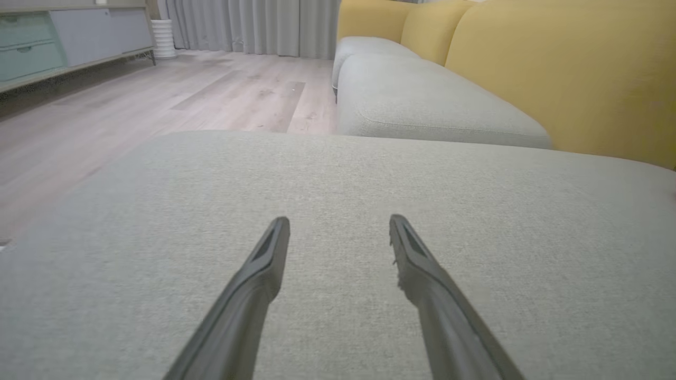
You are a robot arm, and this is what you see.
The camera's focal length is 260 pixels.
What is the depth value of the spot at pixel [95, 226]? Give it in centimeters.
24.3 cm.
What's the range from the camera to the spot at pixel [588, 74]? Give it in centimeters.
63.9 cm.
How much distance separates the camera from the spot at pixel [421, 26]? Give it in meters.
1.930 m.
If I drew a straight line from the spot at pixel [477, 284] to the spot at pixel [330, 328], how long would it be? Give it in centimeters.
12.6 cm.
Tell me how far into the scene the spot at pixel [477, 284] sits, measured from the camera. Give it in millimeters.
211 mm.
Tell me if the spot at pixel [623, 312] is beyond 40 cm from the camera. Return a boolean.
False
